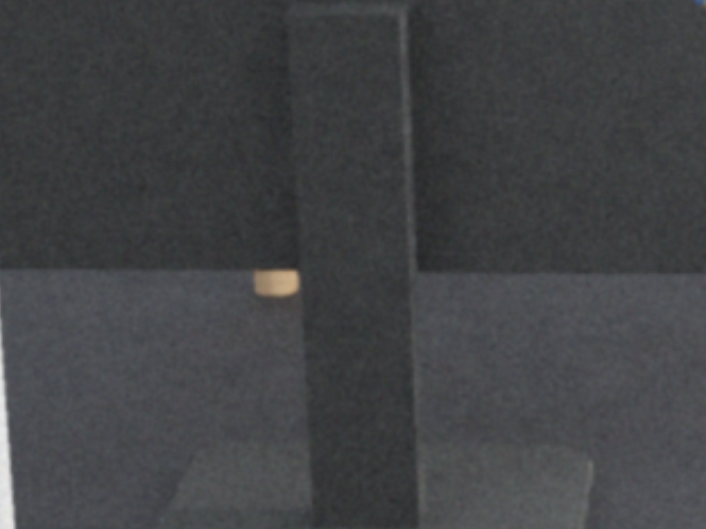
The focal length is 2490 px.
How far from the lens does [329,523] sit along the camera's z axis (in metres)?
1.286

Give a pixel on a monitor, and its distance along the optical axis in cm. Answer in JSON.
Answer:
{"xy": [401, 44], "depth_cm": 120.0}

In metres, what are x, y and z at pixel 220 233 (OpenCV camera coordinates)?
(-0.067, -0.016, 1.272)

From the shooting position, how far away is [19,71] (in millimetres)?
1261

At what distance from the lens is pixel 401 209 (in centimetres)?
122.5

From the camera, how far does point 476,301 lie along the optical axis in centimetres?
163.3

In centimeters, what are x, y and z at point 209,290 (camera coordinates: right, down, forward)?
(-9.6, 1.7, 168.0)

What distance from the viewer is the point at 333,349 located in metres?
1.254

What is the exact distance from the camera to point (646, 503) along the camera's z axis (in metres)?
1.320

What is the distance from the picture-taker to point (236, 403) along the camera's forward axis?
58.43 inches

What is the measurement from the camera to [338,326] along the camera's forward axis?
4.100ft
